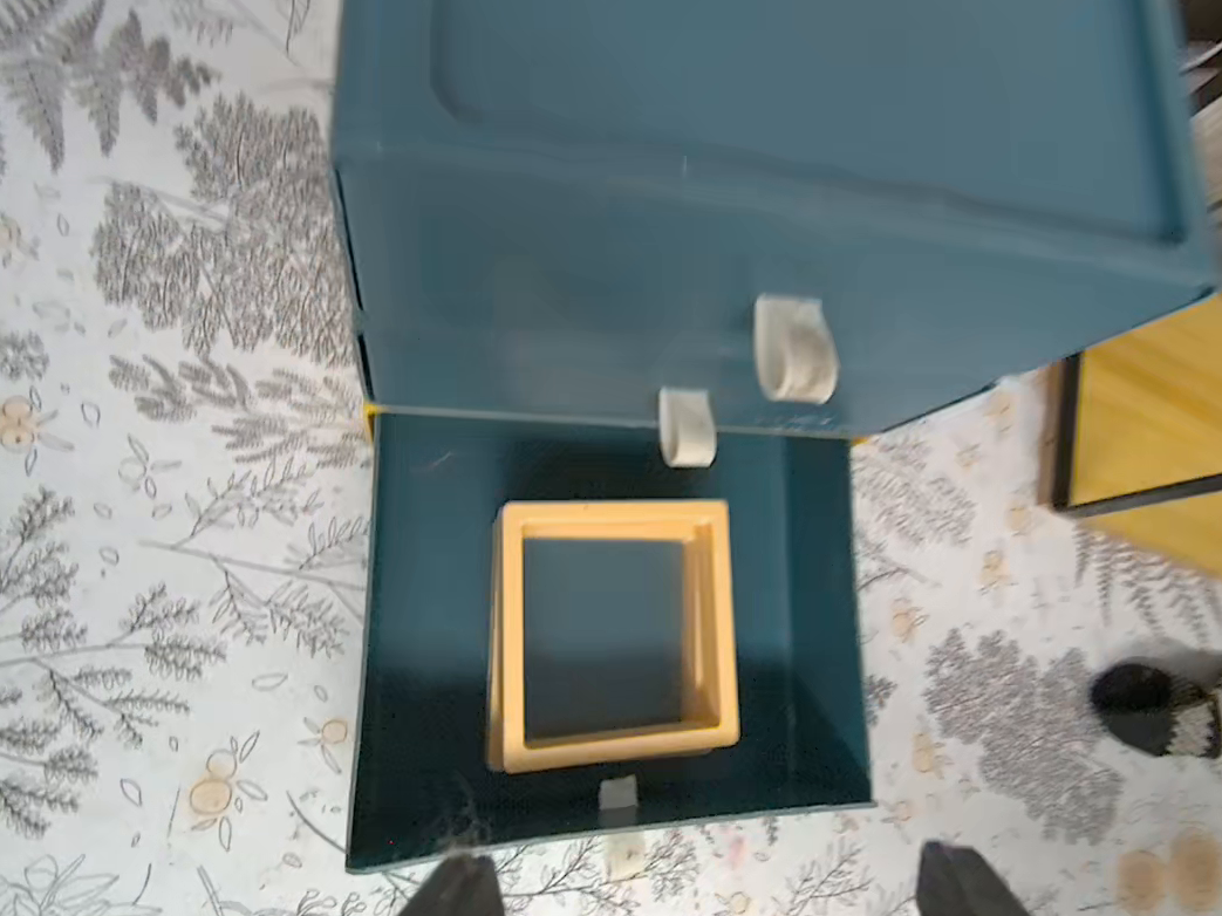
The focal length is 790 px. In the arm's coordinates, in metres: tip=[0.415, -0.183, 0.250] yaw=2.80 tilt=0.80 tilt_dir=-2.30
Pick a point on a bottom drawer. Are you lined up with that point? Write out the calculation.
Bottom drawer: at (436, 800)
Spot straight below the gripper: (487, 730)
Offset right in the picture ~ -0.013 m
Offset up in the picture ~ -0.025 m
Picture right, in the arm's axes = (cos(yaw), sin(yaw)) = (cos(2.80), sin(2.80)) = (-0.942, 0.335)
Picture up, in the arm's axes = (-sin(yaw), cos(yaw)) = (-0.335, -0.942)
Move = offset right * picture right + offset up * picture up = -0.013 * (-0.942, 0.335) + (-0.025) * (-0.335, -0.942) = (0.021, 0.019) m
New position = tip + move = (0.415, -0.183) + (0.021, 0.019) = (0.436, -0.164) m
Length of the move = sqrt(0.021**2 + 0.019**2) = 0.028 m
Lined up (within 0.02 m)? 0.028 >= 0.02, so no
